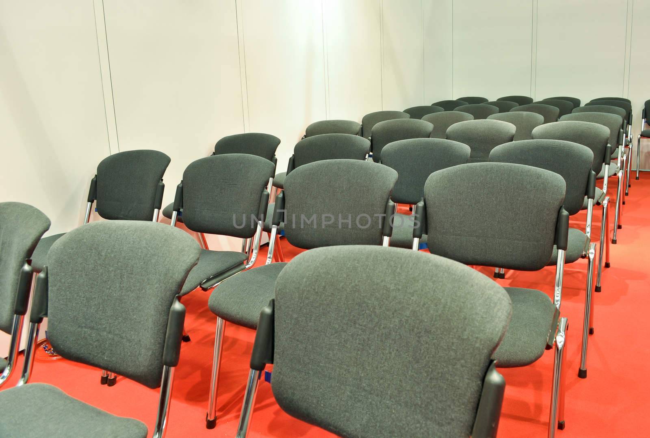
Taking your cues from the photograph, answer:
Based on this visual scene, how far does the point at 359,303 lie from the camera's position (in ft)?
3.94

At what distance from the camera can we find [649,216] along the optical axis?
5395mm

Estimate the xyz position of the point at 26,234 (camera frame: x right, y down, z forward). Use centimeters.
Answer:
(-102, 5, 185)

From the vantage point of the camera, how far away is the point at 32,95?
10.4ft

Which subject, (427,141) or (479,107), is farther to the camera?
(479,107)

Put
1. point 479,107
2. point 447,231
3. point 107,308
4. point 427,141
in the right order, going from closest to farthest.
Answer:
point 107,308 < point 447,231 < point 427,141 < point 479,107

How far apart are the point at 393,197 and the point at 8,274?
2.22 m

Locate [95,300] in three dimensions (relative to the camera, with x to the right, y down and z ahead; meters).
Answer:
(-0.67, 0.24, 1.58)

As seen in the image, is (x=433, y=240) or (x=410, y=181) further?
(x=410, y=181)

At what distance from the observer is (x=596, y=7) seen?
26.5ft

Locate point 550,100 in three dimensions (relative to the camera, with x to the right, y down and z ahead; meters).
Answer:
(3.10, -1.63, 7.42)

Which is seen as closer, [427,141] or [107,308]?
[107,308]

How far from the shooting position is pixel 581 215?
546cm

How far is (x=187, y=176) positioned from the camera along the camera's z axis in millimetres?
3051

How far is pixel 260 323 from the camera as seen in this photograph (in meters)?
1.35

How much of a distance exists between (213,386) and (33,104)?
2066 mm

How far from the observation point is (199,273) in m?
2.62

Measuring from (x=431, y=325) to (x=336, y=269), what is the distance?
0.82ft

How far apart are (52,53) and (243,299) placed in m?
2.15

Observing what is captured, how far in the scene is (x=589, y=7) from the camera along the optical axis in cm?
812

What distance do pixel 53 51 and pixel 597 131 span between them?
3.56 m

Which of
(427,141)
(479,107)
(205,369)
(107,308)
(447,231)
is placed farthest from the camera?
(479,107)

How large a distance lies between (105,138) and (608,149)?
134 inches
